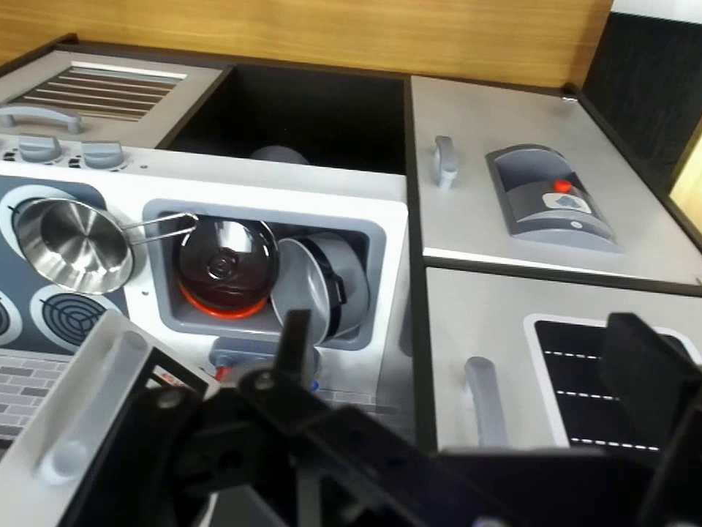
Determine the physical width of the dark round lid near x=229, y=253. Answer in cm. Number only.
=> 11.4
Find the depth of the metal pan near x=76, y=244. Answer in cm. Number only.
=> 58.3
